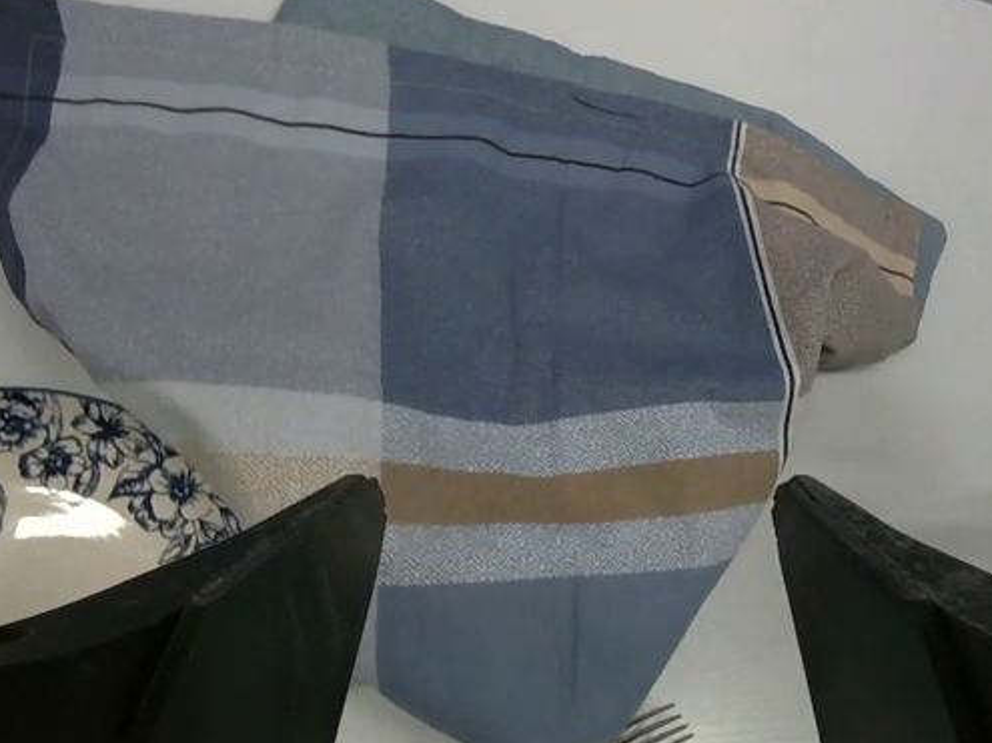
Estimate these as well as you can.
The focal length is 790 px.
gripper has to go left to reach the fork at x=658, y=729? No.
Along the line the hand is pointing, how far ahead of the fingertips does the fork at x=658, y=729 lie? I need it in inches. 1.8
